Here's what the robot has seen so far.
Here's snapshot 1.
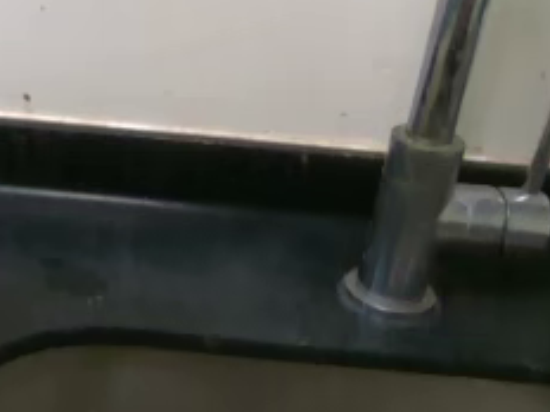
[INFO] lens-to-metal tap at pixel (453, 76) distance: 392 millimetres
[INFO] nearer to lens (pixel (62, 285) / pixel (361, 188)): Pixel (62, 285)
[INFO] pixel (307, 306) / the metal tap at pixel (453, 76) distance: 137 millimetres
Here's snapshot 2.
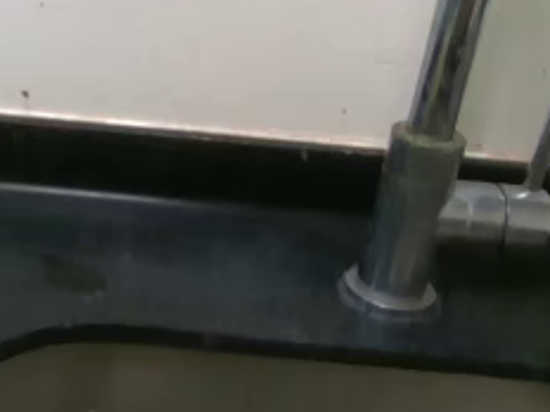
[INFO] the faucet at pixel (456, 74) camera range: 391 millimetres
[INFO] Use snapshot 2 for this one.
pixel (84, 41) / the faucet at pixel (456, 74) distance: 218 millimetres
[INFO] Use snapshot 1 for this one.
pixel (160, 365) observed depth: 382 millimetres
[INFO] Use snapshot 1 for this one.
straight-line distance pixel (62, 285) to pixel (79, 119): 131 millimetres
